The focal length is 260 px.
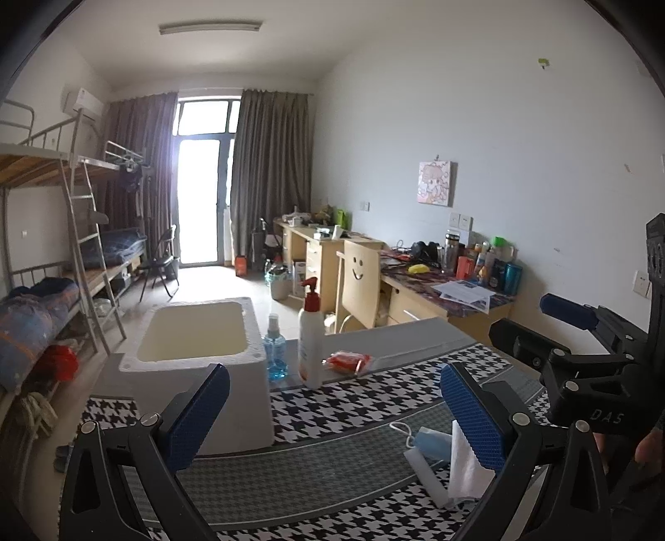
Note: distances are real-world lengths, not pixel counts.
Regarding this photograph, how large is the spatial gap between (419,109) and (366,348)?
1.799 metres

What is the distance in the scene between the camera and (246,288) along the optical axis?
2897 mm

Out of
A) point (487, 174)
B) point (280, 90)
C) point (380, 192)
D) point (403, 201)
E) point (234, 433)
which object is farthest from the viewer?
point (280, 90)

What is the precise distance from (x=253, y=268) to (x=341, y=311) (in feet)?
6.725

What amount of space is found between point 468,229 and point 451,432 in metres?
1.262

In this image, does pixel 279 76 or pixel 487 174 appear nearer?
pixel 487 174

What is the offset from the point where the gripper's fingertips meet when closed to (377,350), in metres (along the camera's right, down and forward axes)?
(0.098, 0.102, 0.442)

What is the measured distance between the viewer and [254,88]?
9.059 feet

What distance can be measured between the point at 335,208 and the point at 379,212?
2.934 feet

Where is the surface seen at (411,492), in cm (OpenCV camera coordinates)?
(10.0, 26.0, 24.3)

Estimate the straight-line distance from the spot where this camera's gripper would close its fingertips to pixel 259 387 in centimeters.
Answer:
16.9

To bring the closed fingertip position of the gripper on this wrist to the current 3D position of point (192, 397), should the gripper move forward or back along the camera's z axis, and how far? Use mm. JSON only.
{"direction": "back", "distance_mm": 53}

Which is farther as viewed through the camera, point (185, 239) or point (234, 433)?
point (185, 239)

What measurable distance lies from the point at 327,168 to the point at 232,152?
1.492 metres

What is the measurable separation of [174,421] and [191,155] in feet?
13.263

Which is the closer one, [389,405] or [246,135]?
[389,405]

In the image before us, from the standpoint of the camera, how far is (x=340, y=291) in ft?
5.451

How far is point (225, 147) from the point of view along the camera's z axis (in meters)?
3.099

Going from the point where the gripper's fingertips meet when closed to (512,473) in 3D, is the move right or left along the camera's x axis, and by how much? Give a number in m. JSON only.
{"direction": "right", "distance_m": 0.047}

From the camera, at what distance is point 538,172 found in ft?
2.740

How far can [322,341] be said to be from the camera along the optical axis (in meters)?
0.413

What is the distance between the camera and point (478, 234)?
1.254 metres

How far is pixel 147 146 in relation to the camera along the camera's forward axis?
242.1 centimetres

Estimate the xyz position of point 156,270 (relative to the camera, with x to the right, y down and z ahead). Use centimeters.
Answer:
(-234.5, -26.0, 278.7)

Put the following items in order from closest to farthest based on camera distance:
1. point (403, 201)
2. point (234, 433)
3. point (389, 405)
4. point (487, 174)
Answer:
1. point (234, 433)
2. point (389, 405)
3. point (487, 174)
4. point (403, 201)

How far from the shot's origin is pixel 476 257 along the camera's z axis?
120.0cm

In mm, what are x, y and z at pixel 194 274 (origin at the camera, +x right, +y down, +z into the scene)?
(-1946, -223, 3199)
